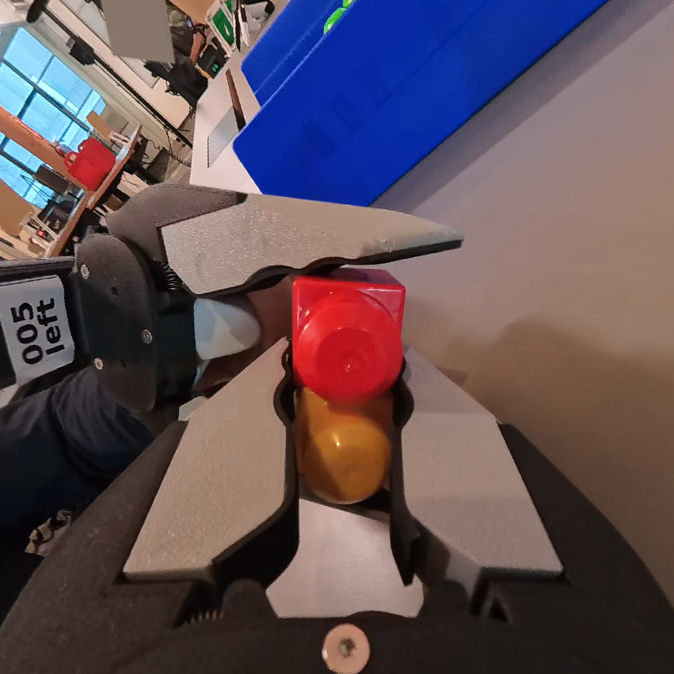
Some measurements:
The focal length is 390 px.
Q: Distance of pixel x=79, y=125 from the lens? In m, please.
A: About 5.335 metres.
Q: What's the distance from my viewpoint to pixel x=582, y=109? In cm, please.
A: About 22.6 centimetres.
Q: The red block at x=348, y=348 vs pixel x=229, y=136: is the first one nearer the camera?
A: Yes.
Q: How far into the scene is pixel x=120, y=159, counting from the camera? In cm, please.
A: About 355.0 centimetres.
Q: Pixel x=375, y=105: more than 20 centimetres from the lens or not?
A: Yes.
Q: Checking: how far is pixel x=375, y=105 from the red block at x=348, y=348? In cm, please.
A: About 23.5 centimetres.
